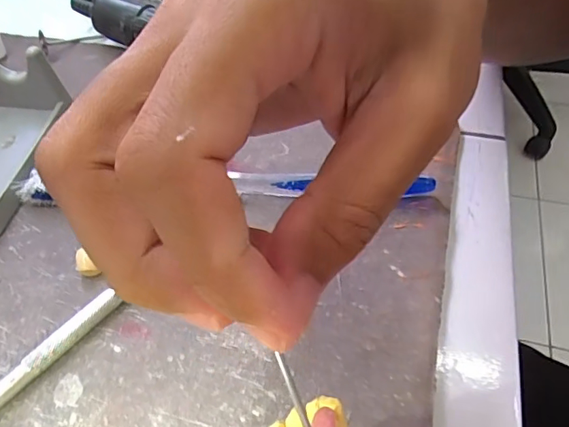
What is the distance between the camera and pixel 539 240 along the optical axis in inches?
48.72

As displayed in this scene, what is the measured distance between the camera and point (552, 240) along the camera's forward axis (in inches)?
48.78

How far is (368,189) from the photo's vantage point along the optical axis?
113 millimetres

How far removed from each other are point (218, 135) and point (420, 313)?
0.137m

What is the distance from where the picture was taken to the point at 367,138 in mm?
115

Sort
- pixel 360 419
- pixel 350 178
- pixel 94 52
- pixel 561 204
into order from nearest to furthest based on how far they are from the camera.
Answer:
pixel 350 178 → pixel 360 419 → pixel 94 52 → pixel 561 204

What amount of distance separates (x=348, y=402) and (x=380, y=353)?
0.022 metres

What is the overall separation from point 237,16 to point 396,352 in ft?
0.453

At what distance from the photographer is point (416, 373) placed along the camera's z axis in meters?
0.180

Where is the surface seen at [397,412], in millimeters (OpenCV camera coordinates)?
(38, 67, 172)

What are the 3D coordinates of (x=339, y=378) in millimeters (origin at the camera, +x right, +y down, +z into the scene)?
(19, 59, 179)

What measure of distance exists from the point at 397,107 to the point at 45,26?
0.539m

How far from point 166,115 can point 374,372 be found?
0.434ft

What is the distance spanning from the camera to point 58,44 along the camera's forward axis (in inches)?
12.46

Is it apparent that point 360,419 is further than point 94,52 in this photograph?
No

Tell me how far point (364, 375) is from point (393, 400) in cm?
1.2

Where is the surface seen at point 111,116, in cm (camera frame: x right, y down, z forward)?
(-3.6, -2.0, 10.1)

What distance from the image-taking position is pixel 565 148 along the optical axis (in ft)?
4.260

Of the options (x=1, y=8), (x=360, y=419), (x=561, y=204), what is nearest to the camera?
(x=360, y=419)

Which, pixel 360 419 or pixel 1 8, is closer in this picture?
pixel 360 419

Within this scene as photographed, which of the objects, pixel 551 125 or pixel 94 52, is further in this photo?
pixel 551 125

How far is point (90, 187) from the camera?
0.318ft

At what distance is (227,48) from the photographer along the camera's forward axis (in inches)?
3.48
